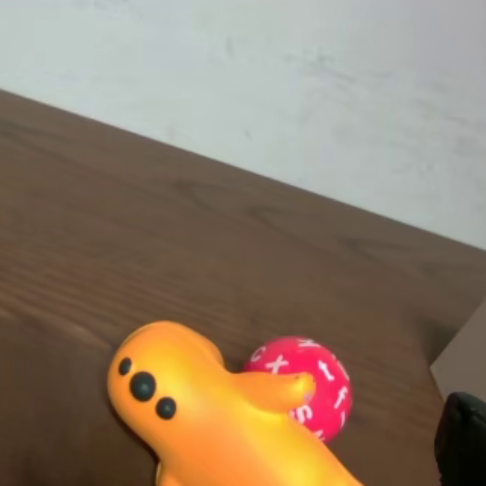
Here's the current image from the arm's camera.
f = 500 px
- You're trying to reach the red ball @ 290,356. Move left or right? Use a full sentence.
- Relative to the gripper, the red ball @ 290,356 is on the right.
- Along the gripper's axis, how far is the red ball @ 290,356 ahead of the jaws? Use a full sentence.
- Along the gripper's pointing direction, the red ball @ 290,356 lies ahead of the fingertips by 15.0 centimeters.
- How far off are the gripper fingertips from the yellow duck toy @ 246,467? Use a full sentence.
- The separation between the fingertips and the yellow duck toy @ 246,467 measures 13.9 centimeters.
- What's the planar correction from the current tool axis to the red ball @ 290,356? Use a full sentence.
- Aligning the claw with the red ball @ 290,356 in the tool frame takes 5.4 centimeters right and 10.4 centimeters down.
